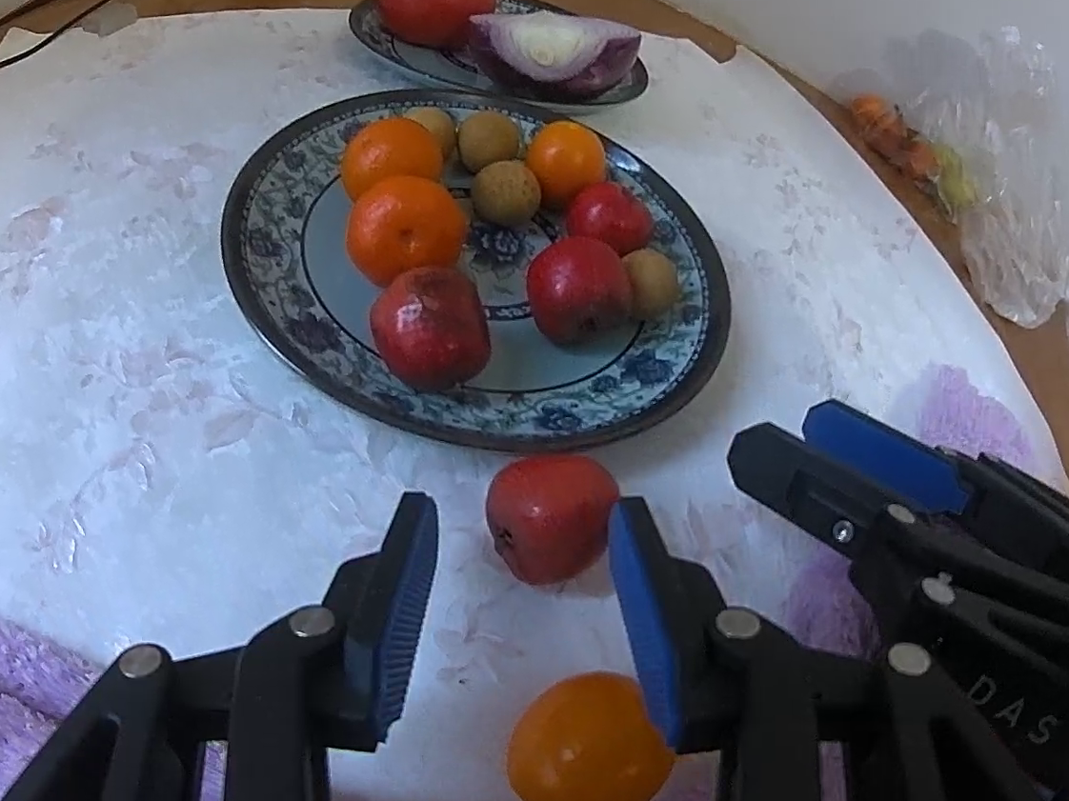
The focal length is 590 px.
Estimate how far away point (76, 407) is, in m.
0.131
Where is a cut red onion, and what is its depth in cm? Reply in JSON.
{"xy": [558, 50], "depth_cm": 23.5}
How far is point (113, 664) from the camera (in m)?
0.061
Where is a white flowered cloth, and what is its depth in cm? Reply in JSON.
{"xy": [68, 283], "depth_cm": 15.3}
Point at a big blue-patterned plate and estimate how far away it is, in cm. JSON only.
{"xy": [639, 397], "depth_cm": 17.0}
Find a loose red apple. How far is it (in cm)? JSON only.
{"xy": [549, 516], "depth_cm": 12.4}
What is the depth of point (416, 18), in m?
0.271
